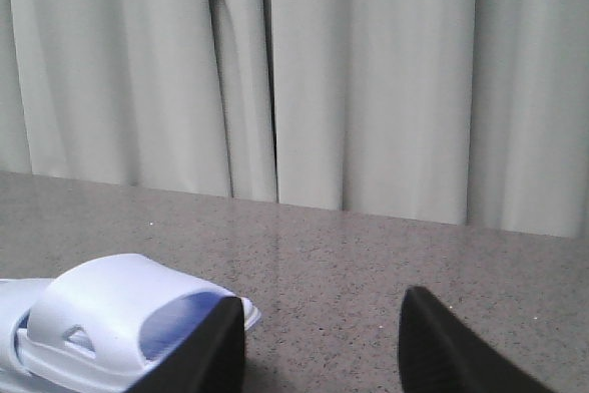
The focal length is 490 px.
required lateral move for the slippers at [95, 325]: Left.
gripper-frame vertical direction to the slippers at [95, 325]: Down.
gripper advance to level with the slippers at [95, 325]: 5.2 inches.
